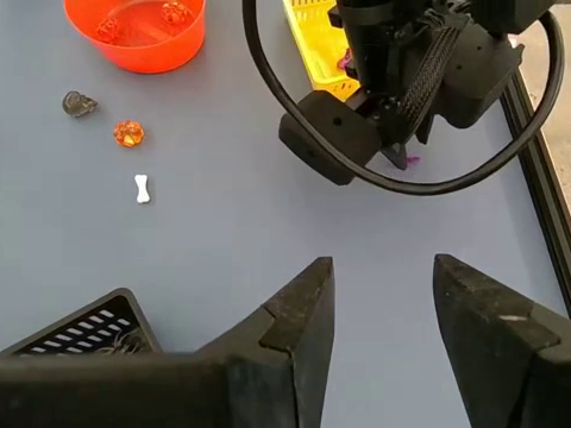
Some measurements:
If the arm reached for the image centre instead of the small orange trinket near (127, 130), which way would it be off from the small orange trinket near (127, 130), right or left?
right

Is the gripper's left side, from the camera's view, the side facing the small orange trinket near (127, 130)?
yes

